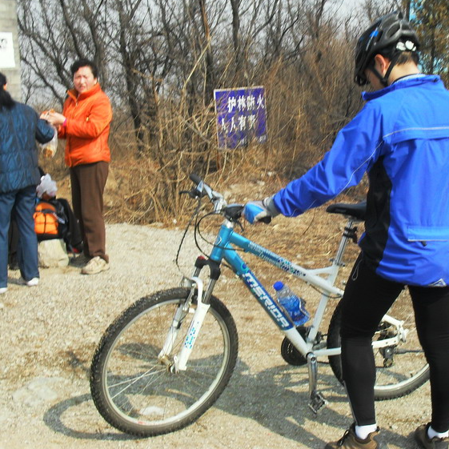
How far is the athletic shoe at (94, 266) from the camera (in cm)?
598.0
